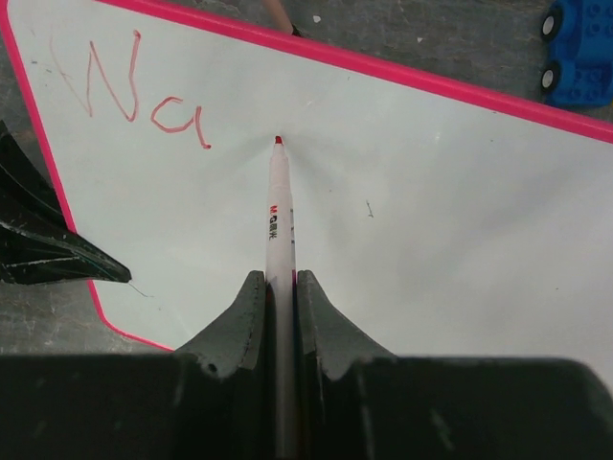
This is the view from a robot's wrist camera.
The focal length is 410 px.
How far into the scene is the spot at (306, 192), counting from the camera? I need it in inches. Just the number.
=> 8.4
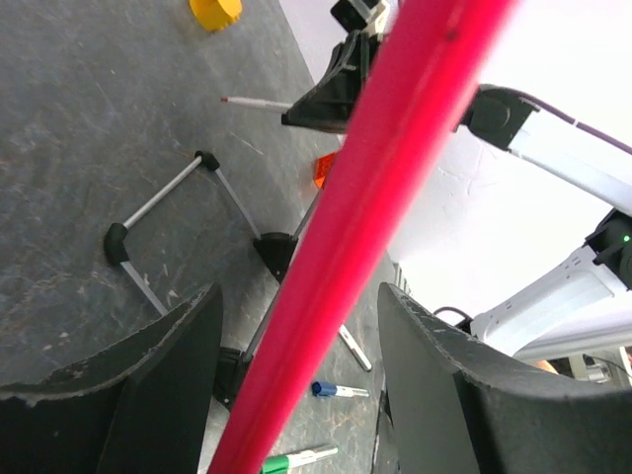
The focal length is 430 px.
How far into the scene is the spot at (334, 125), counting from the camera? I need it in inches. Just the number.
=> 18.1
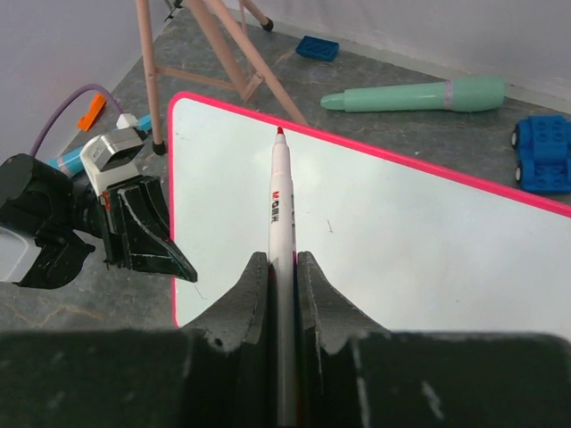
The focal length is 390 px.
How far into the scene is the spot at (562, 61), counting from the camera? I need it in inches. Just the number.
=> 17.6
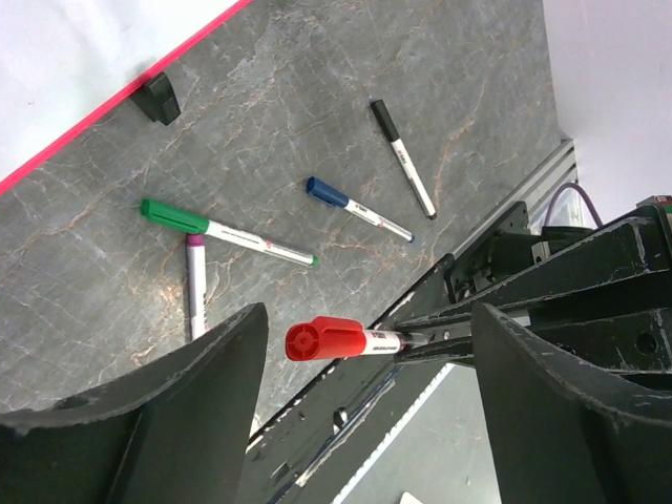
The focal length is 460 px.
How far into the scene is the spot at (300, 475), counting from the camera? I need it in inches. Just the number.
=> 15.5
